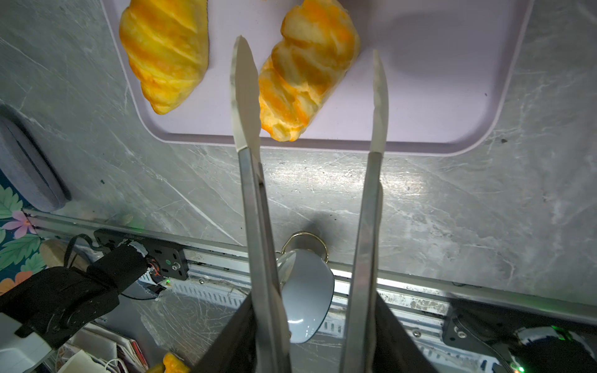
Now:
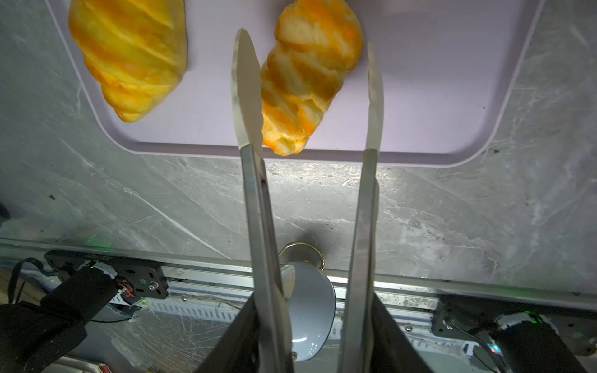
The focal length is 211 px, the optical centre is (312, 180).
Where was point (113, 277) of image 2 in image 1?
[144, 255]
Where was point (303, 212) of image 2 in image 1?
[307, 202]
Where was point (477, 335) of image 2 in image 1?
[494, 347]
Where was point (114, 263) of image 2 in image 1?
[145, 243]
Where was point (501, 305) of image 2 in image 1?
[521, 316]
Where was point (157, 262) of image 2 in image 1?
[180, 245]
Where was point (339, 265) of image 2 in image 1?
[343, 258]
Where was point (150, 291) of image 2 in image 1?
[173, 272]
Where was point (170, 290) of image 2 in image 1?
[190, 272]
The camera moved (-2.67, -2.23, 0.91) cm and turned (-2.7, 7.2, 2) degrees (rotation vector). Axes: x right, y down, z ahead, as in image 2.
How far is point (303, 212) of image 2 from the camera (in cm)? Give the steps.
Match in image 1: (307, 202)
Lens distortion: small
Corrected for the turn = (307, 202) rotated by (2.7, -7.2, -2) degrees = (281, 193)
Parallax in x = 281 - 303 = -22 px
Pixels from centre = 281 - 312 = -31 px
Depth = (focal length × move right - pixels from centre × move ahead) / parallax = (211 × (-2.67) - (-31) × 0.91) / (-22) = (-563.37 - (-28.21)) / (-22) = -535.16 / (-22) = 24.3 cm
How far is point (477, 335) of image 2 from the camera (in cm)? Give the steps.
Match in image 1: (494, 347)
Lens distortion: small, but non-square pixels can throw off triangulation
Estimated depth ≈ 27.4 cm
